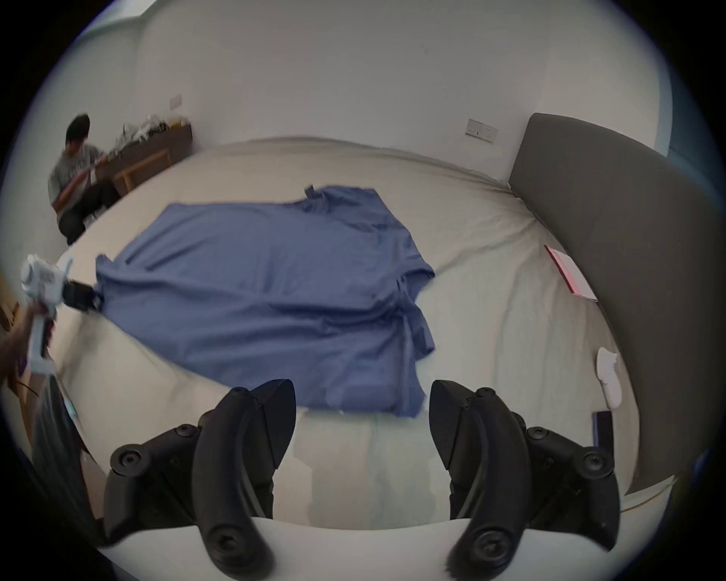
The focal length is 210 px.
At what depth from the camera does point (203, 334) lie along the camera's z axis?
0.22 meters

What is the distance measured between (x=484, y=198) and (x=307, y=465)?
2.984 ft

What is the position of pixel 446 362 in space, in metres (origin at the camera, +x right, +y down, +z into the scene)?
(0.102, 0.087, 0.241)

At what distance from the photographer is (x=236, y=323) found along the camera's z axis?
242mm

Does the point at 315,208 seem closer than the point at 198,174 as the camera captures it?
Yes

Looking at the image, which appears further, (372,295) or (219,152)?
(219,152)

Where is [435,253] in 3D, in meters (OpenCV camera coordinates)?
(0.136, -0.070, 0.385)

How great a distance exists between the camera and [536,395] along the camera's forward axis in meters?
0.21

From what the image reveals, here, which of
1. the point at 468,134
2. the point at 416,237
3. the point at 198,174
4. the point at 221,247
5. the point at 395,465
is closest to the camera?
the point at 395,465

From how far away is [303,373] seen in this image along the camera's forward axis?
214mm

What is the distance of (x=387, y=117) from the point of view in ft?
3.00

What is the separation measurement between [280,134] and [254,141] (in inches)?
7.17

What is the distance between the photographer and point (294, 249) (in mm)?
349

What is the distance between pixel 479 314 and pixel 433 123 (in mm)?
1129

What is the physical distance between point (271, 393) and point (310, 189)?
48.5 centimetres

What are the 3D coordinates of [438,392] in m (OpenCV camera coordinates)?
(0.038, 0.051, 0.097)

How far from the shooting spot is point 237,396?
7.1 centimetres

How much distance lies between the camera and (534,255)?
45.7 centimetres

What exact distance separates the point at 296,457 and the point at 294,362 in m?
0.10

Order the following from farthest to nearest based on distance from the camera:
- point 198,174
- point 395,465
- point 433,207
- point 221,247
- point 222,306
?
point 198,174
point 433,207
point 221,247
point 222,306
point 395,465

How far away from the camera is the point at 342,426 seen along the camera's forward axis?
0.18 m

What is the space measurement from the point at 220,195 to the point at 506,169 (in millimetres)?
1408

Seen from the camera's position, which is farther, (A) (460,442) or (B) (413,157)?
(B) (413,157)
